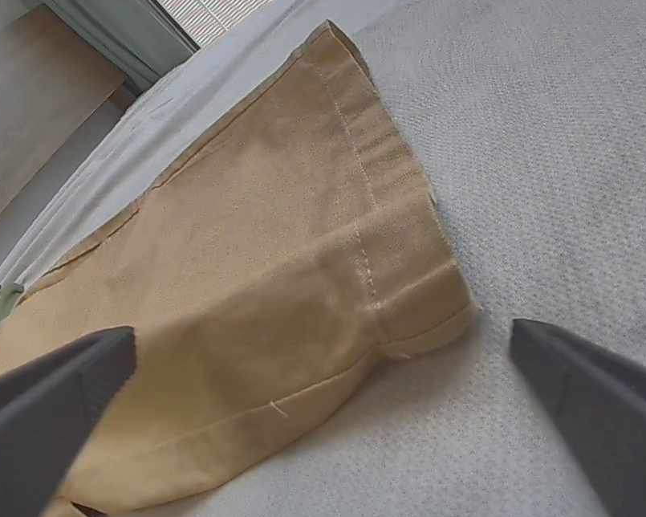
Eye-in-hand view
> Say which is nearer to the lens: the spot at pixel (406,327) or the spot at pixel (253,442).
the spot at pixel (406,327)
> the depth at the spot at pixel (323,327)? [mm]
101mm
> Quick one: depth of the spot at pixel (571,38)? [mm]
127mm
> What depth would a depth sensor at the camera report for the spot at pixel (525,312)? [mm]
93mm
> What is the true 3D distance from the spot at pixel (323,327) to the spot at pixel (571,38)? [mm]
136mm
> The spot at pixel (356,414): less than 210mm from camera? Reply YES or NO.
YES
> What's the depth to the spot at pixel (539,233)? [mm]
102mm
